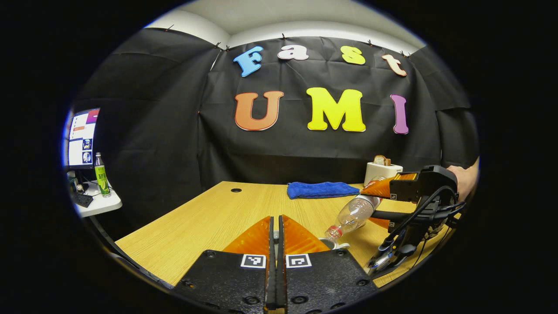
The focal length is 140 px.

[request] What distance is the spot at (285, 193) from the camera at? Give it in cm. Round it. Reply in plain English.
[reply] It's 62 centimetres away.
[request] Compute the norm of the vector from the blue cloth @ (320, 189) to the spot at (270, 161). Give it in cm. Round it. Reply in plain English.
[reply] I get 33 centimetres.
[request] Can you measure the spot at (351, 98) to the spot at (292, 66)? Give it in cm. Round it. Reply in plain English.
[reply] It comes to 45 centimetres.
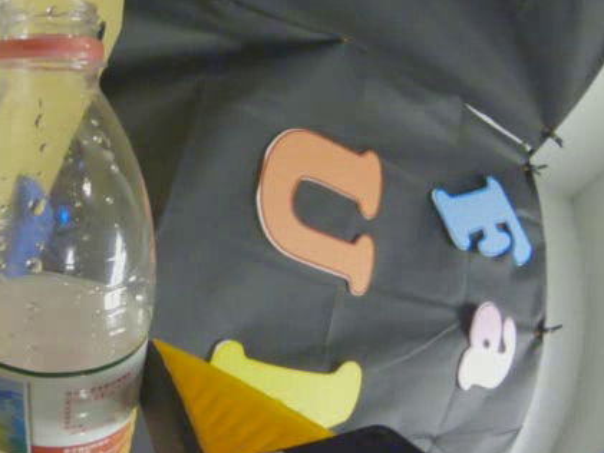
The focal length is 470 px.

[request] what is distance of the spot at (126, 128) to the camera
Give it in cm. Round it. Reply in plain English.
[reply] It's 70 centimetres away.
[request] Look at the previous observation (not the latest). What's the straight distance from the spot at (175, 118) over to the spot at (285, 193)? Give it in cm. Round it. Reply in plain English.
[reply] My estimate is 81 centimetres.
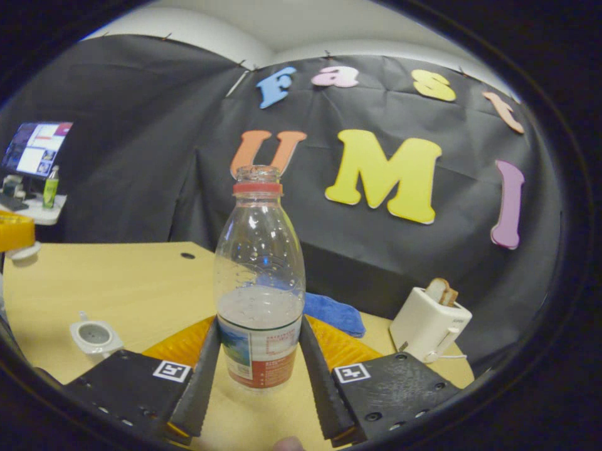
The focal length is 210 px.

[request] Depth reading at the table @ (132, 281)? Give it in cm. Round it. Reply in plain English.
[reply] About 33 centimetres from the camera.
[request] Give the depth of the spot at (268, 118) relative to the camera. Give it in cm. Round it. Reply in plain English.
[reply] I'd estimate 80 centimetres.
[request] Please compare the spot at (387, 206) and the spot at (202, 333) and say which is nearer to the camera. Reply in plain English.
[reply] The spot at (202, 333) is in front.
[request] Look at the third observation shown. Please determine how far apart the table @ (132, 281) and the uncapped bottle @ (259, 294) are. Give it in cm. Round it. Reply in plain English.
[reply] I'd say 45 centimetres.
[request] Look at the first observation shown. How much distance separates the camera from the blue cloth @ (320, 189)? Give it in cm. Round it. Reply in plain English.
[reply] That's 59 centimetres.
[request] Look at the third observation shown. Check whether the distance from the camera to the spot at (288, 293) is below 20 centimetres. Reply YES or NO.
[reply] YES
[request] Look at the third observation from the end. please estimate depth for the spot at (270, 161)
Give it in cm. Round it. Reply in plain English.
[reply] 77 centimetres, roughly.
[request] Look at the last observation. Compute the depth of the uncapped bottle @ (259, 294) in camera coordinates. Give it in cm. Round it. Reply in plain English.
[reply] It's roughly 10 centimetres from the lens.
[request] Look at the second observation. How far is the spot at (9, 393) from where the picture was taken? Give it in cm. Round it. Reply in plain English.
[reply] I'd say 9 centimetres.
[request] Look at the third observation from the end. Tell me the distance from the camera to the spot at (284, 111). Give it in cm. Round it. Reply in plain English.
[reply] The depth is 75 centimetres.
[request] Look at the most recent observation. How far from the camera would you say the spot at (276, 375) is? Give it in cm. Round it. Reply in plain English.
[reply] Estimated at 10 centimetres.
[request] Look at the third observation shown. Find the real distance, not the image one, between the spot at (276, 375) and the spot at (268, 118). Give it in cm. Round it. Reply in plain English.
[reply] Roughly 99 centimetres.
